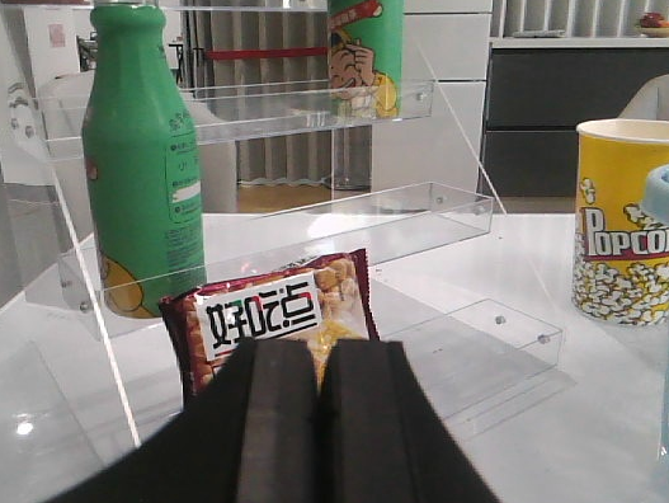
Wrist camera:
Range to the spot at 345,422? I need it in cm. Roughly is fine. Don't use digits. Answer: Nine centimetres.
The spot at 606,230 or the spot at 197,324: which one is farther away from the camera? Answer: The spot at 606,230.
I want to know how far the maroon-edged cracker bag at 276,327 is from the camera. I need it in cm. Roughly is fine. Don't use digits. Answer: Thirty-seven centimetres.
